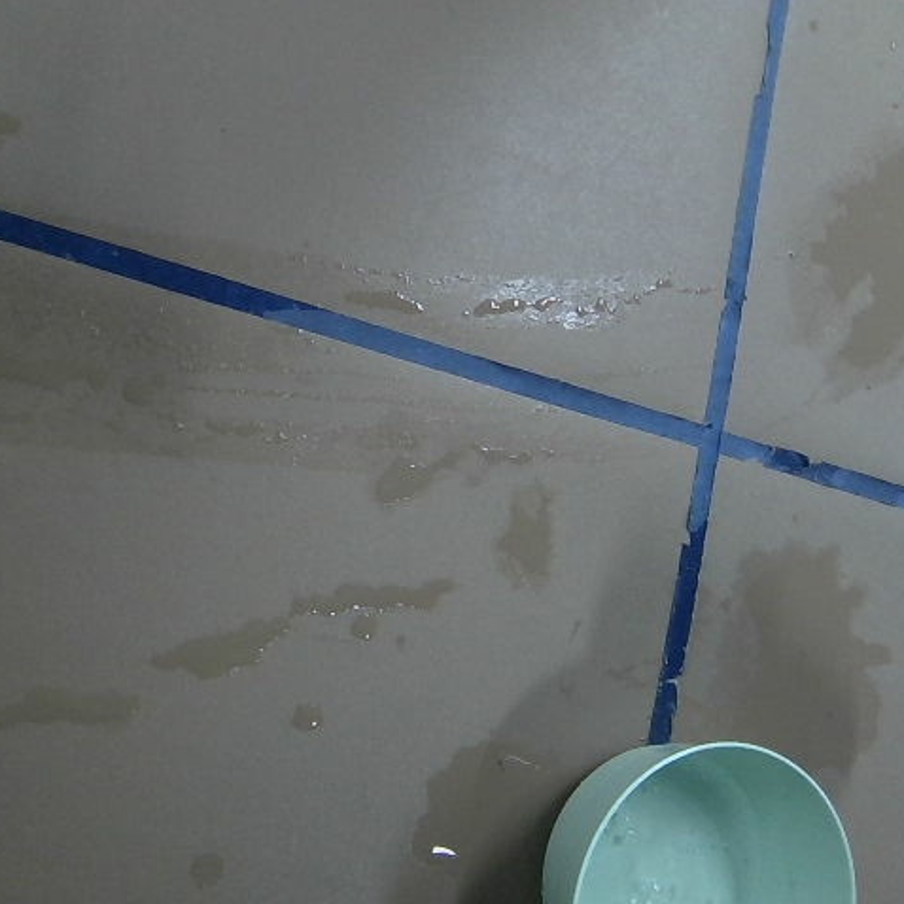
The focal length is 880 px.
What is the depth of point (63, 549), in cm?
29.3
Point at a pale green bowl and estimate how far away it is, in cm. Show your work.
Pixel: (712, 823)
Edges: (556, 822), (838, 822)
Span in the image = 838 - 556 = 282 px
Real span ≈ 10.5 cm
Distance from the camera = focal length × real span / span in the image = 880 × 10.5 / 282 = 32.8 cm
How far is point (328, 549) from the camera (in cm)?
32.0
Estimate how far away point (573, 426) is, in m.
0.354
